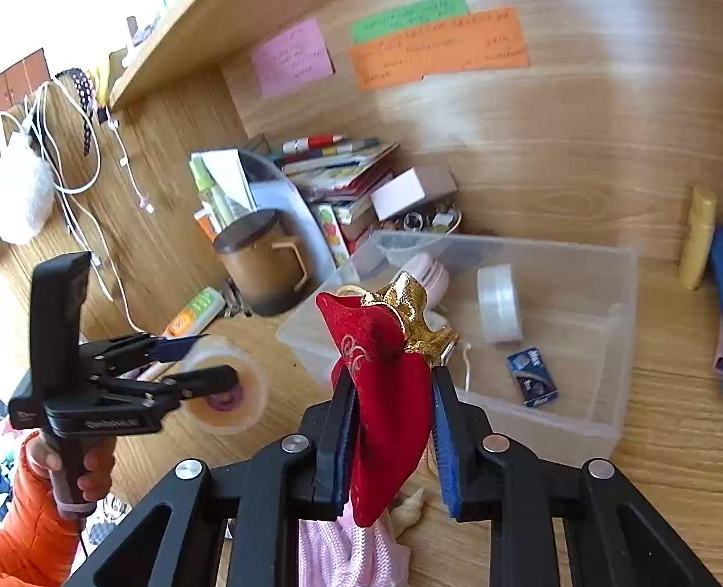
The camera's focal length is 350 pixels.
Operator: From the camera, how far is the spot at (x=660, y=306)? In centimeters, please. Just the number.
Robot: 24.2
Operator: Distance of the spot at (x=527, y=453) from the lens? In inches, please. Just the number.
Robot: 2.8
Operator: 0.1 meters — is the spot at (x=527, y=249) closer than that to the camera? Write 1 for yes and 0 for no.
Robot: 0
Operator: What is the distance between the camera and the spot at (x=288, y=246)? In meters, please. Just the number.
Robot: 0.394
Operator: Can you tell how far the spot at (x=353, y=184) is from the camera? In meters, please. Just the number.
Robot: 0.374
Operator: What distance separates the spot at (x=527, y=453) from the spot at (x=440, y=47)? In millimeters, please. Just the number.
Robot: 373
